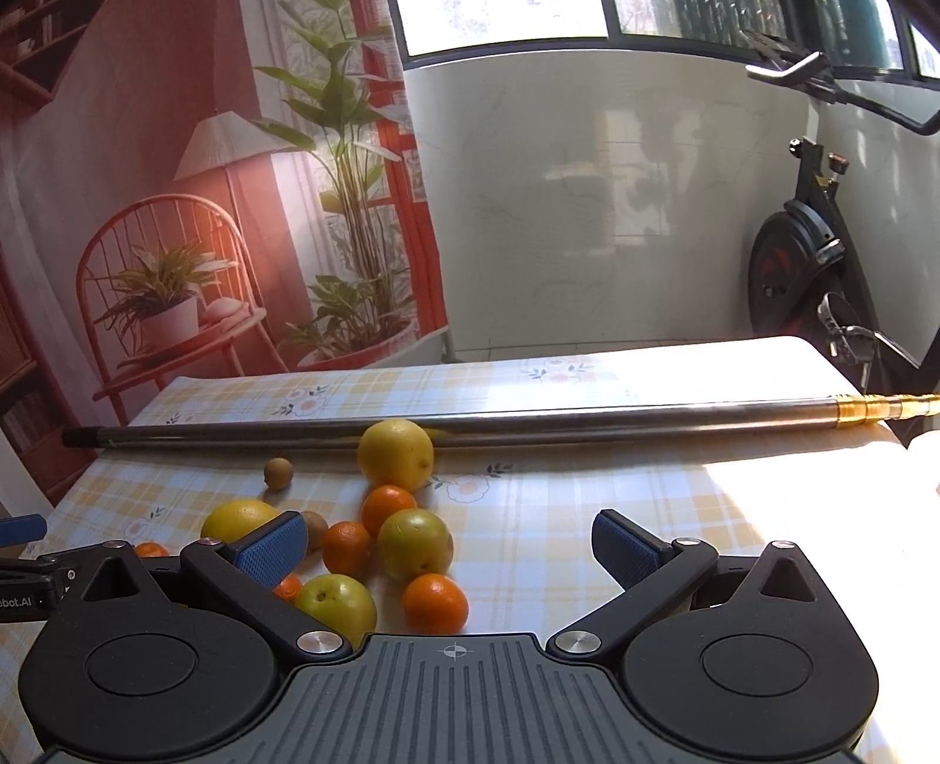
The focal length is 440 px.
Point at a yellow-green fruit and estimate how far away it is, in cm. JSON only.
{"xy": [396, 452], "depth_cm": 30.5}
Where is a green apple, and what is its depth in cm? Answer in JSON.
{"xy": [338, 600], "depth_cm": 21.4}
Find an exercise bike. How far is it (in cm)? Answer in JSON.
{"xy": [808, 287], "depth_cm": 76.2}
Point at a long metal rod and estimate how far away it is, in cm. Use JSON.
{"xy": [615, 422], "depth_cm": 32.5}
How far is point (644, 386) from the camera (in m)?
0.394
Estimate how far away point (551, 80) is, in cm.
97.9
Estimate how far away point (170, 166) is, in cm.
67.5
